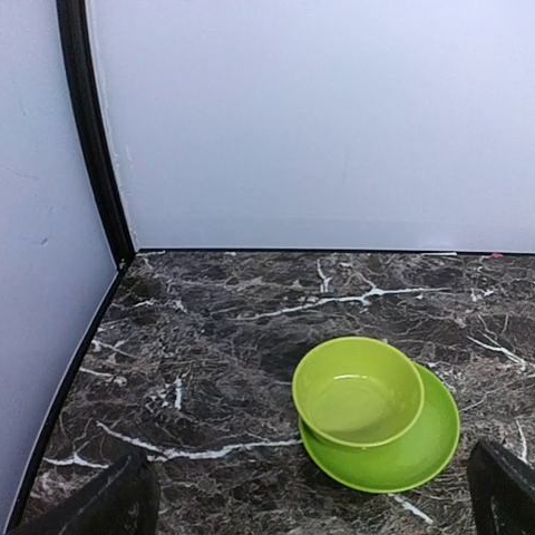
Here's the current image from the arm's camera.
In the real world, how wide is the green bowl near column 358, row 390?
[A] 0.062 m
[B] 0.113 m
B
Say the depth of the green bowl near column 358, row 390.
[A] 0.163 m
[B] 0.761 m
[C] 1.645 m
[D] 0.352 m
D
